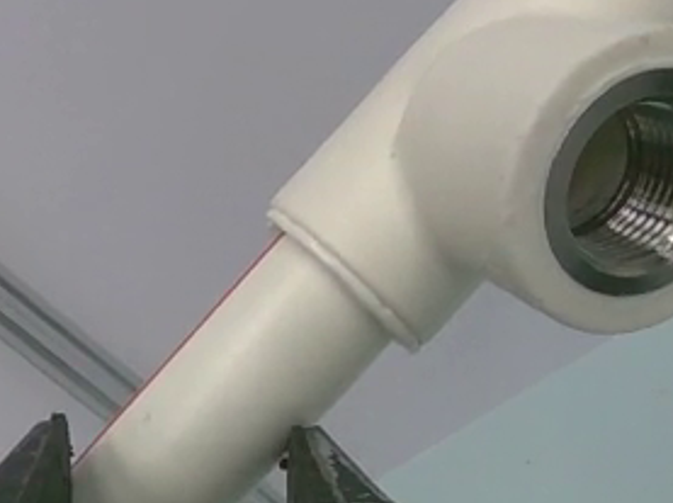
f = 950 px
Compared with point x=227, y=27, is point x=8, y=499 closer to the camera? (yes/no)
Yes
Depth of point x=207, y=139 from the viewer?
0.606 m
Estimate how far from the lens point x=321, y=285 is.
0.140 m
I need the actual distance from point x=207, y=139 to point x=69, y=321, not the on-screen one.
0.169 m
Tell me how far into the scene point x=404, y=8 sits, measured from the camera.
0.575 m
Who's closer to the camera, point x=69, y=321 or point x=93, y=487?
Point x=93, y=487
